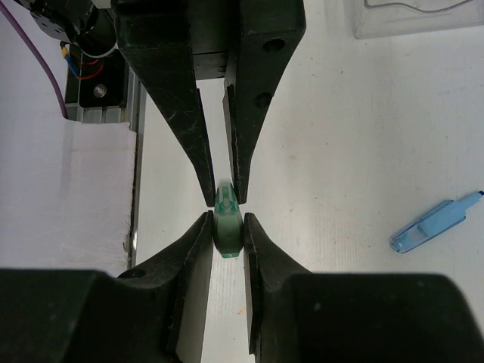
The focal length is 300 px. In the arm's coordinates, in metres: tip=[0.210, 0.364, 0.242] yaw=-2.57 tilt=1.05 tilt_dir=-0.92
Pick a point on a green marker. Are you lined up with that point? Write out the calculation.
Green marker: at (229, 222)
Where the gripper would land if lowered vertically: (229, 218)
Gap right in the picture ≈ 0.003 m
Gap up in the picture ≈ -0.002 m
Picture right, in the arm's axes = (cos(yaw), sin(yaw)) = (cos(-2.57), sin(-2.57)) = (-0.841, -0.541)
Picture up, in the arm's axes = (-sin(yaw), cos(yaw)) = (0.541, -0.841)
Move = gap right * picture right + gap up * picture up = 0.003 * (-0.841, -0.541) + (-0.002) * (0.541, -0.841) = (-0.004, 0.000) m
Goal = tip + move = (0.210, 0.364) + (-0.004, 0.000) = (0.206, 0.364) m
Length of the move = sqrt((-0.004)^2 + 0.000^2) = 0.004 m
Lined up (within 0.02 m)? 0.004 < 0.02, so yes
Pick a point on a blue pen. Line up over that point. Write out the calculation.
Blue pen: at (449, 213)
Where the gripper would land if lowered vertically: (229, 218)
Gap right in the picture ≈ 0.210 m
Gap up in the picture ≈ 0.016 m
Picture right, in the arm's axes = (cos(yaw), sin(yaw)) = (cos(-2.57), sin(-2.57)) = (-0.841, -0.541)
Picture up, in the arm's axes = (-sin(yaw), cos(yaw)) = (0.541, -0.841)
Move = gap right * picture right + gap up * picture up = 0.210 * (-0.841, -0.541) + 0.016 * (0.541, -0.841) = (-0.168, -0.127) m
Goal = tip + move = (0.210, 0.364) + (-0.168, -0.127) = (0.042, 0.237) m
Length of the move = sqrt((-0.168)^2 + (-0.127)^2) = 0.211 m
Lined up before the move (within 0.02 m)? 0.211 >= 0.02, so no
